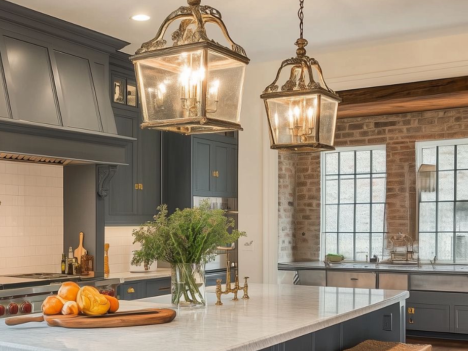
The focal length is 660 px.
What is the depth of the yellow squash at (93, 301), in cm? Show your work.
Edge pixels: (75, 301), (109, 301)
True size ≈ 15.4 cm
Apparent size = 109 − 75 = 34 px
Depth = focal length × true size ÷ apparent size = 660 × 15.4 ÷ 34 = 298.9 cm
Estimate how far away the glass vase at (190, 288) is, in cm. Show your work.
Edge pixels: (189, 264), (189, 308)
True size ≈ 22.4 cm
Apparent size = 308 − 264 = 44 px
Depth = focal length × true size ÷ apparent size = 660 × 22.4 ÷ 44 = 336.0 cm
